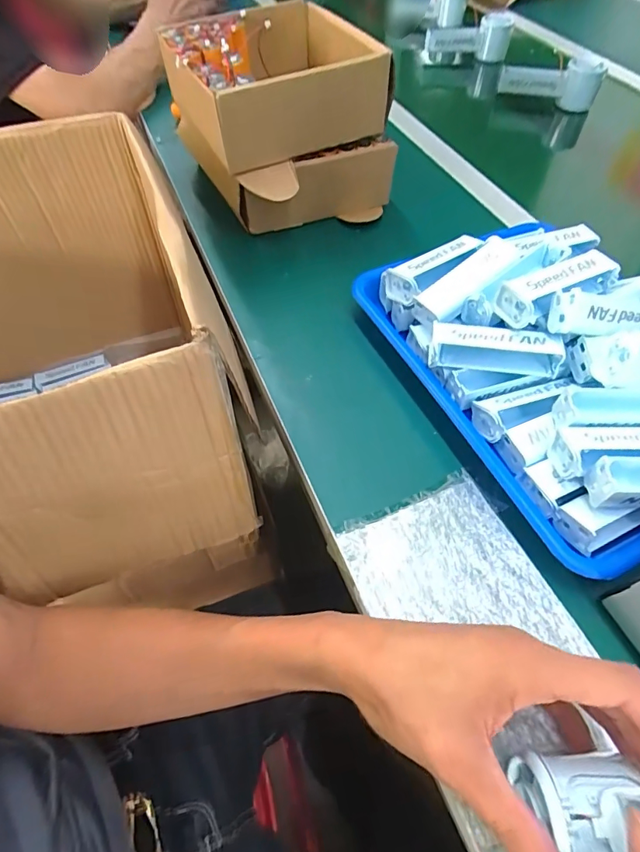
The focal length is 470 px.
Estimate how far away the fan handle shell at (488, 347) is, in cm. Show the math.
Endpoints: (429, 344), (565, 356)
True size ≈ 11.1 cm
Apparent size = √((565 − 429)² + (356 − 344)²) = 137 px
Distance from the camera = focal length × true size ÷ apparent size = 470 × 11.1 ÷ 137 = 38.1 cm
